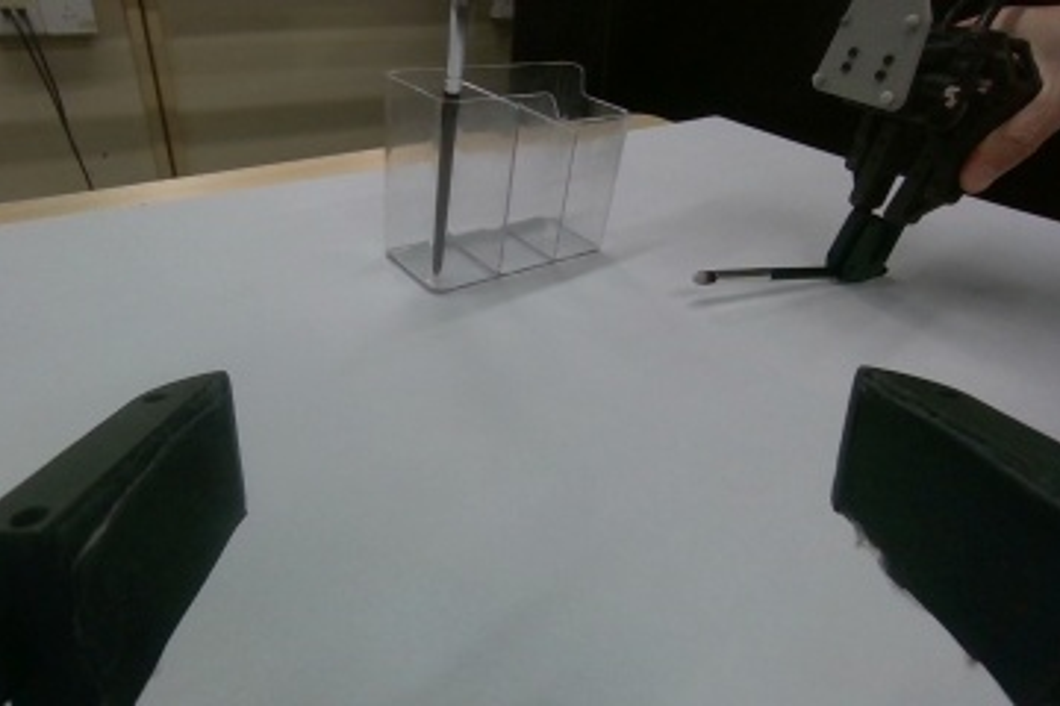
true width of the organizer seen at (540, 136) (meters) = 0.130
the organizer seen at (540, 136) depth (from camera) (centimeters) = 32.3
